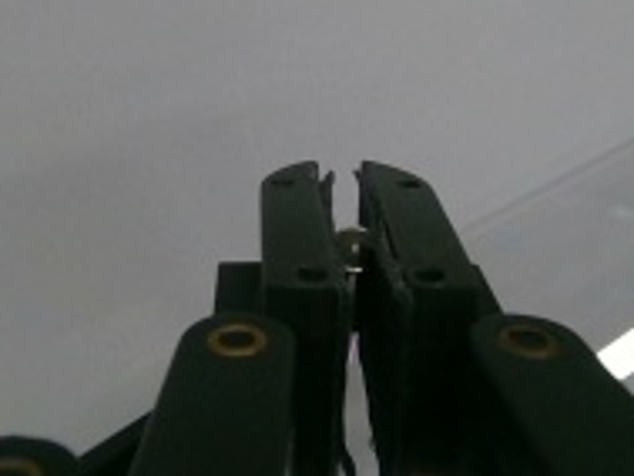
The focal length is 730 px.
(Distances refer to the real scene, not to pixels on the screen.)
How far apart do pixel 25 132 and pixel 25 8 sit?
0.033 m

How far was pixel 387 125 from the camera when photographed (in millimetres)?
169

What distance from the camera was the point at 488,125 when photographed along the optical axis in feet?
0.566

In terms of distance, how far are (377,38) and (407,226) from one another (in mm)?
97

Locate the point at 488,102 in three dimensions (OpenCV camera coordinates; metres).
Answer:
(0.040, -0.032, 0.175)

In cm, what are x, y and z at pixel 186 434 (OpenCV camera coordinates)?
(-1.1, 1.6, 6.1)

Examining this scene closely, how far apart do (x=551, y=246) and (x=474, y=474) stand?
9.6cm

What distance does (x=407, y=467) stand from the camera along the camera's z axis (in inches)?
3.33

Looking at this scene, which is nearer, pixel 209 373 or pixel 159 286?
pixel 209 373

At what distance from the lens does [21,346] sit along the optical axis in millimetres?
140

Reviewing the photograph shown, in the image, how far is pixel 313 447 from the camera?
0.083 meters

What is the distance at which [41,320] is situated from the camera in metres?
0.142

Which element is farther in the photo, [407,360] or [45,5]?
[45,5]

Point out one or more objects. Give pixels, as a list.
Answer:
- small pin (353, 239)

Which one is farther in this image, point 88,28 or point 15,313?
point 88,28

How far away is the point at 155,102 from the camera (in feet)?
0.529

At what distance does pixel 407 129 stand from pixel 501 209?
0.028 m

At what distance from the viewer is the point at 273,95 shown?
0.166m
